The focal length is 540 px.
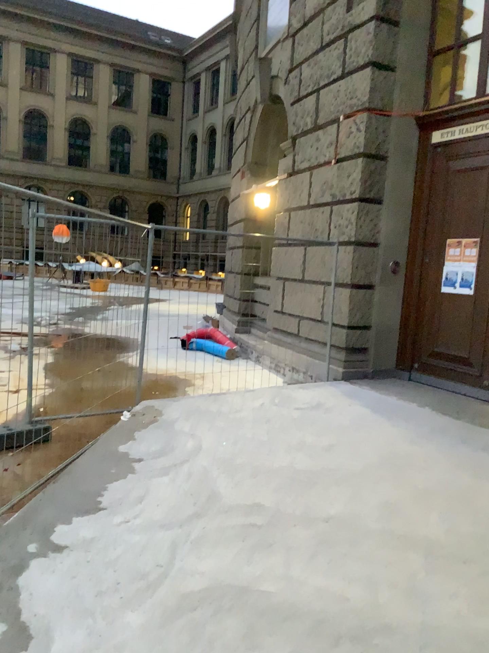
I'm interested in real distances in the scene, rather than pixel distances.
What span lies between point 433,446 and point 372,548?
170 cm

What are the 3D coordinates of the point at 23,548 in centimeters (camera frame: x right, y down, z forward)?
(-107, 111, 263)

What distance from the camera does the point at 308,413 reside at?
498 cm

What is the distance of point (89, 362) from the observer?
4.11 m

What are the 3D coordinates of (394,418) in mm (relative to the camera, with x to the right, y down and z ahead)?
(1365, 892, 4883)

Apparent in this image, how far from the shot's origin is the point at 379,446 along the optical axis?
422 cm

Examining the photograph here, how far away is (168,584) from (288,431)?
2.21 m

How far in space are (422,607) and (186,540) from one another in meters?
1.16

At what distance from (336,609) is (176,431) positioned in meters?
2.29

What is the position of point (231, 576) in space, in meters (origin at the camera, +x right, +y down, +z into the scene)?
(-0.05, 1.18, 2.49)

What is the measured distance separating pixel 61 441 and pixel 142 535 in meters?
1.43

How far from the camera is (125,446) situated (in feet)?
13.1

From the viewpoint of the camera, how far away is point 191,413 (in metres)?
4.84

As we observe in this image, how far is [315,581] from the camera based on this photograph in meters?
2.48

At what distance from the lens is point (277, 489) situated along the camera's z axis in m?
3.41

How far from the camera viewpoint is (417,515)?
3.17 m

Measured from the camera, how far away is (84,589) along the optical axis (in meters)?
2.35
